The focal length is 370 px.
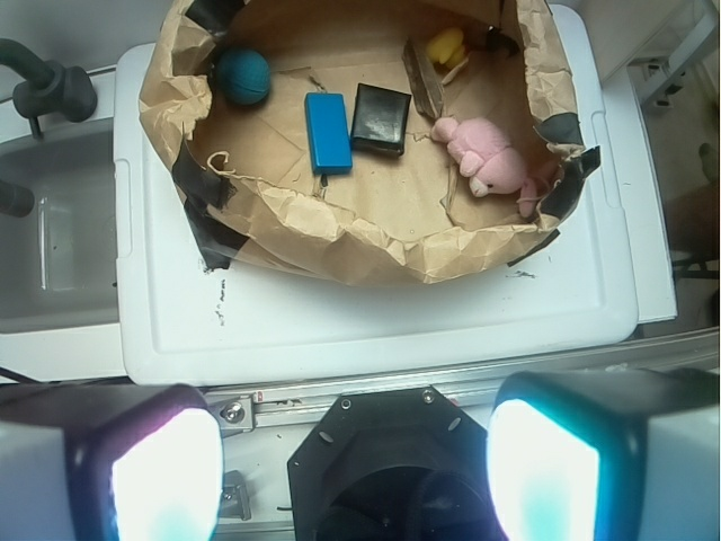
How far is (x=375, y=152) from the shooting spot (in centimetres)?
30.1

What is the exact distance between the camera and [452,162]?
0.299 m

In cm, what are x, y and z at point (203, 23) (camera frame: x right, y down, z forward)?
(-8.0, -14.5, 20.3)

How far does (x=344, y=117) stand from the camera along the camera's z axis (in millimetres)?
292

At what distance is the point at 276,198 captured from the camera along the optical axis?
19.4 centimetres

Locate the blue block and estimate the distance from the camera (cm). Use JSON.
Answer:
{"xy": [326, 132], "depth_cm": 28.9}

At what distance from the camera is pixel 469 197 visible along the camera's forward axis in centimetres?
29.4

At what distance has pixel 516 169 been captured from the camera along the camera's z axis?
0.868 ft

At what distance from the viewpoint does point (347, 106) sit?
0.993 ft

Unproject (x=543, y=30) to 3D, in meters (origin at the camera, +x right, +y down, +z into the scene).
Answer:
(0.127, -0.154, 0.219)

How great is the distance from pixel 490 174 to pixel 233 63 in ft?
0.694

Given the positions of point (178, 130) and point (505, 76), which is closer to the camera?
point (178, 130)

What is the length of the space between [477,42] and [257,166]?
0.208 m

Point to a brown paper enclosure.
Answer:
(337, 242)

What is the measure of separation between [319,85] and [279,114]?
0.041 m

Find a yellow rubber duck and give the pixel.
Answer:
[448, 49]

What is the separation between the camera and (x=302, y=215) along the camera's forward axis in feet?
0.635

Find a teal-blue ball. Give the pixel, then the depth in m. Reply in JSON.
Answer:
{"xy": [242, 76], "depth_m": 0.279}

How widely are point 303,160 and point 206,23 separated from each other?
120 millimetres

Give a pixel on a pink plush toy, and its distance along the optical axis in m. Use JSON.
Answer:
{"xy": [487, 157], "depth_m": 0.271}

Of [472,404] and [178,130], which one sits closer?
[178,130]
